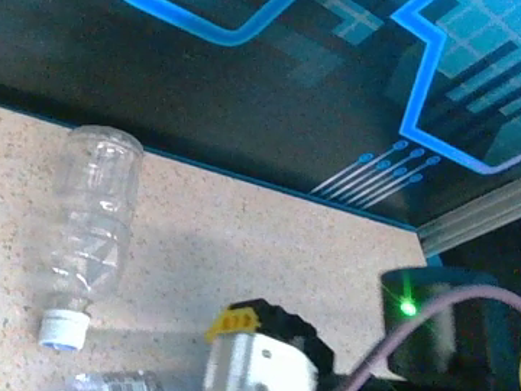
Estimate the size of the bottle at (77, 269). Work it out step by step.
True span ~ 16.2 cm
Edge pixels: (58, 350), (111, 128)
Apparent span = sqrt((111 - 58)**2 + (350 - 128)**2) = 228 px
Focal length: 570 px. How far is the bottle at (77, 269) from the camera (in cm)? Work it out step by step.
Distance from the camera = focal length * true span / apparent span = 570 * 16.2 / 228 = 40.5 cm
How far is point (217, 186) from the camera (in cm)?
60.4
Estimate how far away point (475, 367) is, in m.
0.314
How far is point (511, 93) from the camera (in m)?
0.608
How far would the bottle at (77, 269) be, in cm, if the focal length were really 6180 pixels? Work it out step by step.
Distance from the camera = focal length * true span / apparent span = 6180 * 16.2 / 228 = 439.1 cm
